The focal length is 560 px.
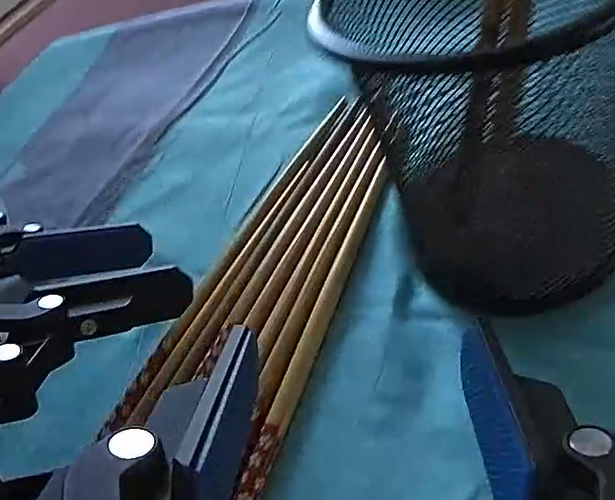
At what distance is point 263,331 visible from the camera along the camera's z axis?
0.652 ft

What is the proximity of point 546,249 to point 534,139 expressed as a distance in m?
0.04

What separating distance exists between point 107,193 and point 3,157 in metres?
0.18

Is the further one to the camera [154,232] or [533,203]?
[154,232]

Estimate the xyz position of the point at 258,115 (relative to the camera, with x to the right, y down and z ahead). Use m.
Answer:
(-0.027, -0.073, 0.300)

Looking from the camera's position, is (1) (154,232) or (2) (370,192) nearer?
(2) (370,192)

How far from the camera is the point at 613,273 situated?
16.4 cm

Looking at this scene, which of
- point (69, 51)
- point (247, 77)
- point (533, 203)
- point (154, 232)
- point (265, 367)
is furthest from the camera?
point (69, 51)

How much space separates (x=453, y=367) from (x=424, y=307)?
26mm

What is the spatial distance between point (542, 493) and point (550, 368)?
0.09m

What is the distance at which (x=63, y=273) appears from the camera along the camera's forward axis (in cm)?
20.7

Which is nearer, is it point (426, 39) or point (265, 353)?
point (426, 39)

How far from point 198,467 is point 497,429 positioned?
0.164 feet

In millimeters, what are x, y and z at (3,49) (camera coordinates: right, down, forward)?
(-443, -273, 681)

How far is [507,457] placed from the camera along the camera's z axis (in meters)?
0.08

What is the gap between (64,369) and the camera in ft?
0.75

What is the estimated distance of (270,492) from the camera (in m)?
0.16

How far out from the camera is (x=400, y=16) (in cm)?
15.9

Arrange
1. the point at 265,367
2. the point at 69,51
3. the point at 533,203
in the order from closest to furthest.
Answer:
the point at 533,203 → the point at 265,367 → the point at 69,51

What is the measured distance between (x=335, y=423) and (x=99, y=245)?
0.11 meters

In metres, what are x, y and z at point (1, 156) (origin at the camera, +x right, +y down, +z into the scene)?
(-0.255, -0.071, 0.411)

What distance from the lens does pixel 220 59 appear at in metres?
0.36

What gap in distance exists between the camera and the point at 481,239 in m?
0.15
